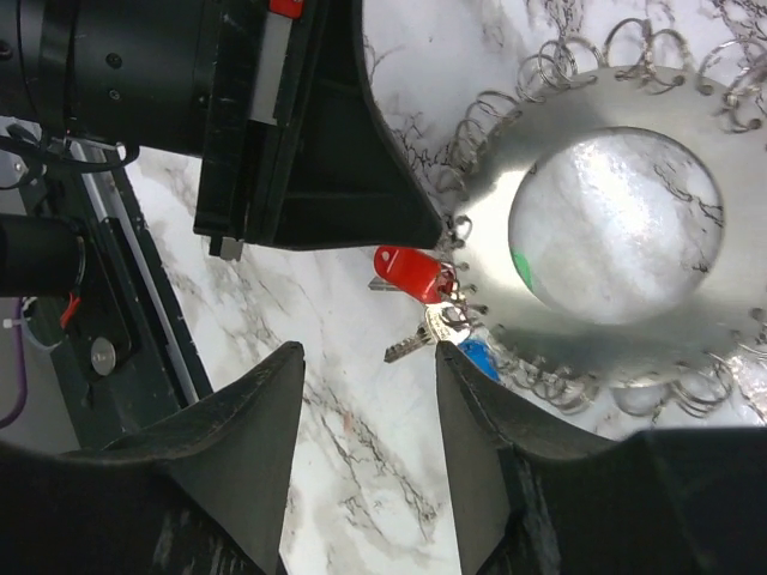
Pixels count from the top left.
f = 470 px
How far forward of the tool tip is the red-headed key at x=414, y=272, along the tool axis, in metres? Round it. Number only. 0.09
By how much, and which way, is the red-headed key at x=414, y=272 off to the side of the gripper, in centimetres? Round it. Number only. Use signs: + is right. +2
